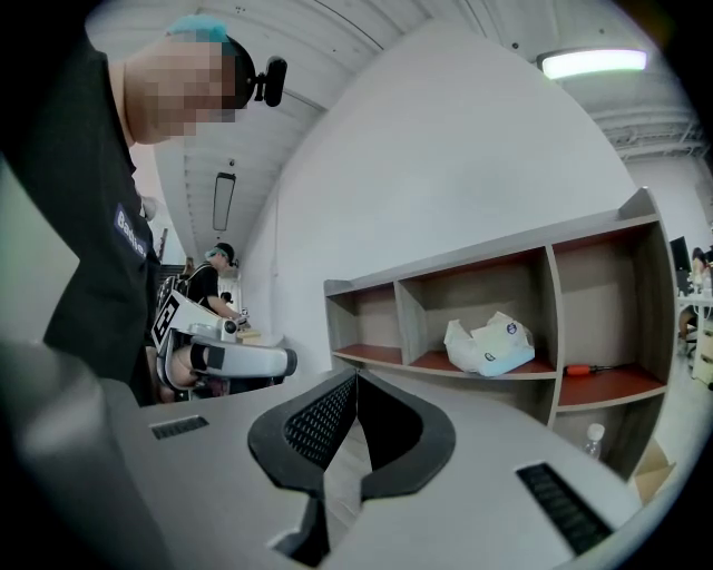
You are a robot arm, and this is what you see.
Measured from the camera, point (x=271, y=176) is 1.76 m away.
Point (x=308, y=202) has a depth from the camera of 1.08 m.
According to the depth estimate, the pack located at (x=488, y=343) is 0.25 m from the camera.
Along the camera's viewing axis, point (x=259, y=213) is 2.35 m out.
